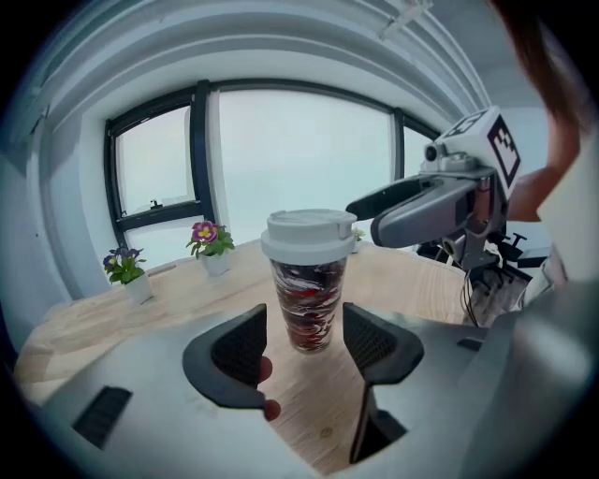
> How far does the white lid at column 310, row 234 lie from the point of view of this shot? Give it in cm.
about 9.9 cm
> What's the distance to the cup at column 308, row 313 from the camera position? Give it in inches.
about 5.3 in
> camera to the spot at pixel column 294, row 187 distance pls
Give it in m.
about 1.031 m
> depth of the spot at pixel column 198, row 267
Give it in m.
about 0.412 m
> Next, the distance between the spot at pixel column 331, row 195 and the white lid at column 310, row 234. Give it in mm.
about 1114 mm
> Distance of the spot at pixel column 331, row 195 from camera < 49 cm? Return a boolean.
false
